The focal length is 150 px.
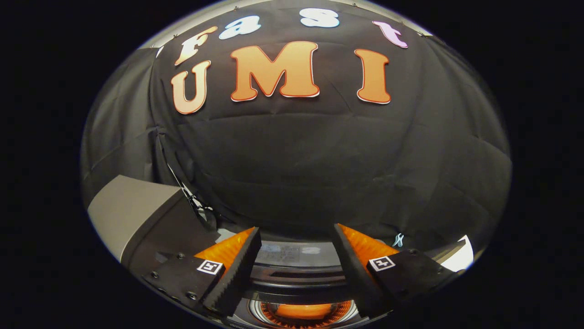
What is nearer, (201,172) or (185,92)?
(185,92)

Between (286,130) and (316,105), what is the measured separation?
17.0 centimetres

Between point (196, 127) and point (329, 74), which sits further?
point (196, 127)

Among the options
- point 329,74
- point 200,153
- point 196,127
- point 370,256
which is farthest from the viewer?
point 200,153

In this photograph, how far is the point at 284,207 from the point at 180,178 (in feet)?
2.385

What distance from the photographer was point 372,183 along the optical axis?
2.129 ft

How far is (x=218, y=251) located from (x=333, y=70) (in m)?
0.664

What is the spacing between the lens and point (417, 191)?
0.632m

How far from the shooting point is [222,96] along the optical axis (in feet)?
1.695

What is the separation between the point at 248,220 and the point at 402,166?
0.997 metres

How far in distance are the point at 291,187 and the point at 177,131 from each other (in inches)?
30.35

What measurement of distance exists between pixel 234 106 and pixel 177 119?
41.2cm

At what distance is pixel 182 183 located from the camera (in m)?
0.768

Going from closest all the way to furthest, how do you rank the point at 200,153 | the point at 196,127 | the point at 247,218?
1. the point at 196,127
2. the point at 200,153
3. the point at 247,218

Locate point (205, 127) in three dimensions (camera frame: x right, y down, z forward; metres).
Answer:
(-0.449, -0.222, 0.598)

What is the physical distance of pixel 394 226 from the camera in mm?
780

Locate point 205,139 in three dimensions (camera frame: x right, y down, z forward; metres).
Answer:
(-0.457, -0.161, 0.627)

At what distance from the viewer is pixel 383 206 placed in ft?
2.325

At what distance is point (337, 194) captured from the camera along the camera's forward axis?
69.1 cm

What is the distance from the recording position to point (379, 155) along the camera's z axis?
0.584 meters

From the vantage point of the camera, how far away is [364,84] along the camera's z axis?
18.01 inches

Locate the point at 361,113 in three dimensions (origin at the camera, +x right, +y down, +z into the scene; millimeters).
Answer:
(265, -248, 517)
